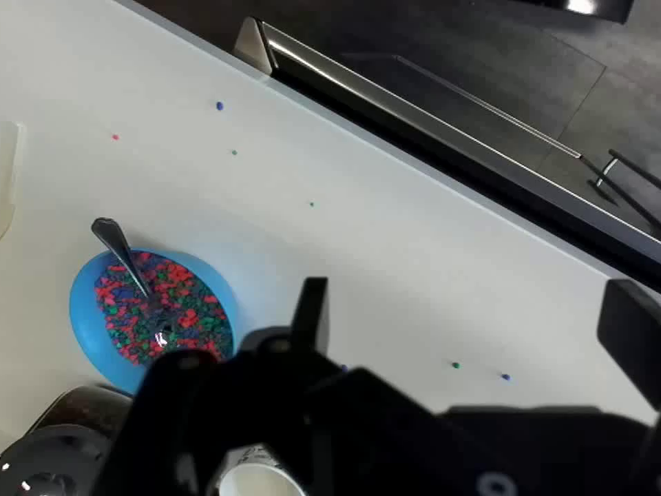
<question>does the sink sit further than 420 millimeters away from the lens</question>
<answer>This image doesn't seem to have a sink in it.</answer>
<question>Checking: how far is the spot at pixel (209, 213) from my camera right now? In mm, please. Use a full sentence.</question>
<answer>The camera depth at the spot at pixel (209, 213) is 527 millimeters.</answer>
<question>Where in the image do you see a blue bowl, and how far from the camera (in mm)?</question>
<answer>(89, 320), 545 millimeters</answer>
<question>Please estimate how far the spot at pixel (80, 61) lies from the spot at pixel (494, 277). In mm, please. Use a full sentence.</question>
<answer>The vector from the spot at pixel (80, 61) to the spot at pixel (494, 277) has a length of 447 millimeters.</answer>
